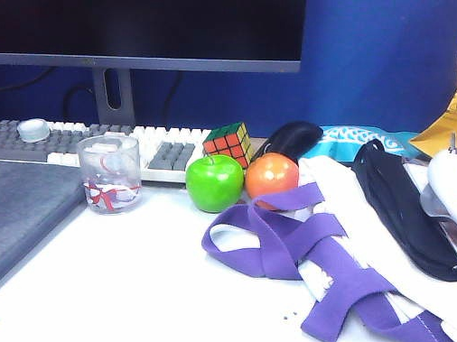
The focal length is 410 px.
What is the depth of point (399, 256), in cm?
39.7
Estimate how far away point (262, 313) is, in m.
0.385
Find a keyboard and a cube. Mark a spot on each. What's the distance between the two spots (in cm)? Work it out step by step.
Keyboard: pixel (171, 149), depth ≈ 65.0 cm
Cube: pixel (228, 140), depth ≈ 61.3 cm
Gap in the image plane ≈ 9.2 cm
Depth gap = 65.0 − 61.3 = 3.7 cm
Total distance = √(gap in the image plane² + depth gap²) = √(9.2² + 3.7²) = 9.9 cm
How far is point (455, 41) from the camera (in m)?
0.658
